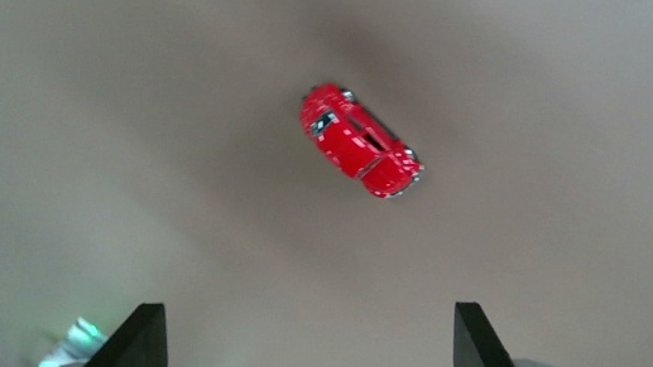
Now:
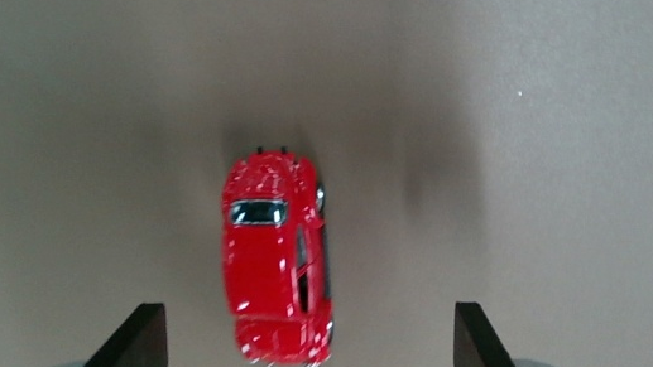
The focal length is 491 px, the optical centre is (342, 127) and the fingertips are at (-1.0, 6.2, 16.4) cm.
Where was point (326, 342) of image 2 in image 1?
[413, 161]
